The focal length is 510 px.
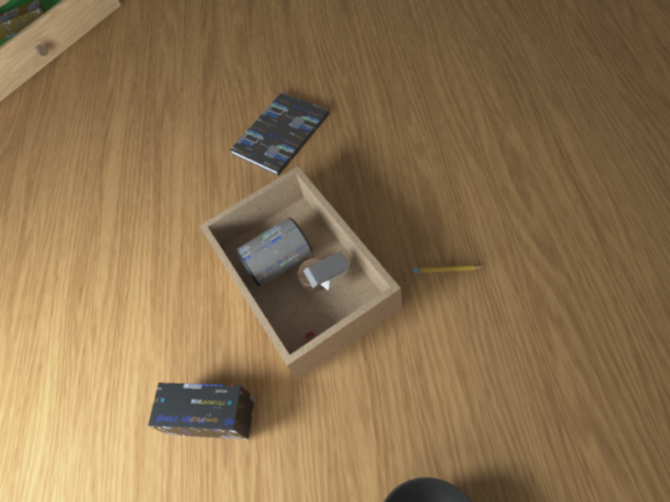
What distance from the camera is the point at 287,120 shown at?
1.055 m

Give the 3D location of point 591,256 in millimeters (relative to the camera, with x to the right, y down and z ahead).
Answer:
(411, 9, 824)

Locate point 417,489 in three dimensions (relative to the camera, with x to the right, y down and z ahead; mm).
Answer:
(107, 310, 668)

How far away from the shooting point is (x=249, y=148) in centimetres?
103.1

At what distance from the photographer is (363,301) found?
840 mm

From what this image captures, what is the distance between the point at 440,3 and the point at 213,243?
2.579 feet

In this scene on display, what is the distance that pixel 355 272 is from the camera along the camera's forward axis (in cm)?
86.9

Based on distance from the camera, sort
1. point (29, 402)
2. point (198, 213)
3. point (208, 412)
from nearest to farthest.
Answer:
point (208, 412)
point (29, 402)
point (198, 213)

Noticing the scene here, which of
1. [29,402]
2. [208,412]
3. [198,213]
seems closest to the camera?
[208,412]

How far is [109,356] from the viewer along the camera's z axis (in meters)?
0.861

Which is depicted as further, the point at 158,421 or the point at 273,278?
the point at 273,278

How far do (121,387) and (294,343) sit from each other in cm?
28.8

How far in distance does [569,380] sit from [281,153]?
641mm

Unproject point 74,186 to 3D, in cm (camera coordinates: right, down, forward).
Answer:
(-54.0, -13.5, 106.8)

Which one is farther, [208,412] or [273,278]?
[273,278]

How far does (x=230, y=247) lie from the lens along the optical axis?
3.056 ft

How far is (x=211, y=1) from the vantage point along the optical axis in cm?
132.3

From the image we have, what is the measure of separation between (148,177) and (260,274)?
1.272 ft

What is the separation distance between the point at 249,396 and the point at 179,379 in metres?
0.135

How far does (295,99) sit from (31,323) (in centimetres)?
66.1

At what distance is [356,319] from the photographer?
0.751 m

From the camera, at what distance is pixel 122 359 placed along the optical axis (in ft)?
2.805
